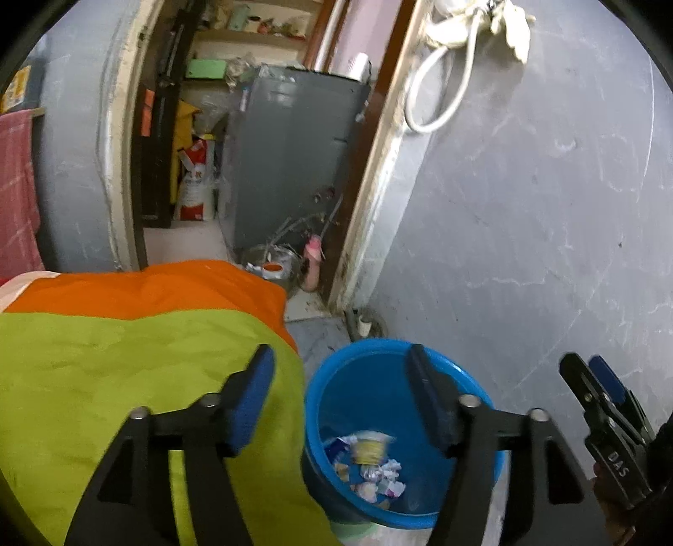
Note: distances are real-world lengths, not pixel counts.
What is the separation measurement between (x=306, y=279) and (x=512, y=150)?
33.44 inches

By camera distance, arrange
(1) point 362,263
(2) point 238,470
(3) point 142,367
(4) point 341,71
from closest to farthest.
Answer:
(2) point 238,470 < (3) point 142,367 < (1) point 362,263 < (4) point 341,71

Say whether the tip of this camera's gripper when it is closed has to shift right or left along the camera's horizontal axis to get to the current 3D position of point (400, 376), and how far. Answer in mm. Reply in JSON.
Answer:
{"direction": "right", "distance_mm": 97}

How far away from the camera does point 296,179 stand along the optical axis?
0.97m

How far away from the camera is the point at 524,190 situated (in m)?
0.43

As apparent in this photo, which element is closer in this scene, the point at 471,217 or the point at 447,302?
the point at 471,217

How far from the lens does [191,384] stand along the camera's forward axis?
0.452 ft

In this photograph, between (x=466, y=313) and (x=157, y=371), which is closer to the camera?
(x=157, y=371)

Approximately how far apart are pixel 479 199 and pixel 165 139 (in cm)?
137.5

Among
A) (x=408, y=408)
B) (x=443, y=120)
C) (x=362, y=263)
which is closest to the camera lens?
(x=408, y=408)

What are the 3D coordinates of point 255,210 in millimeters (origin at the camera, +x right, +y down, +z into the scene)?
(-332, -292, 966)

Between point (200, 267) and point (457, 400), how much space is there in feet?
0.88

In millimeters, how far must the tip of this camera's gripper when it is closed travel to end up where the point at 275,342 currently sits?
94

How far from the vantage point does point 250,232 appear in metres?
1.01

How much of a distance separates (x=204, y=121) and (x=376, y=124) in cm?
109.6

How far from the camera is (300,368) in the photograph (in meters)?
0.25

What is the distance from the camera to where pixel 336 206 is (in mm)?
901

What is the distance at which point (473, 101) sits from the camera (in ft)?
1.60

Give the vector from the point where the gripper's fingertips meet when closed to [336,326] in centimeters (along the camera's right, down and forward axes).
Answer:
(-0.5, 12.8, 82.0)

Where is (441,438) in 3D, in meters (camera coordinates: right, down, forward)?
(0.032, 0.049, 0.066)

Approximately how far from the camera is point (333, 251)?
0.93 meters

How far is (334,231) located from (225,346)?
78.0cm

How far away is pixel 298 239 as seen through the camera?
106.5cm

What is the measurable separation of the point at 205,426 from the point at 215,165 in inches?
60.83

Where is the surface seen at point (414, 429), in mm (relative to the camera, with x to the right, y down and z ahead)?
(135, 262, 393)

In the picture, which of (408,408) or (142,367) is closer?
(142,367)

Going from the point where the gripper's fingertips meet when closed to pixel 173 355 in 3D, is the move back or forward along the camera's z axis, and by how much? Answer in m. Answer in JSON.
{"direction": "forward", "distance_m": 0.020}
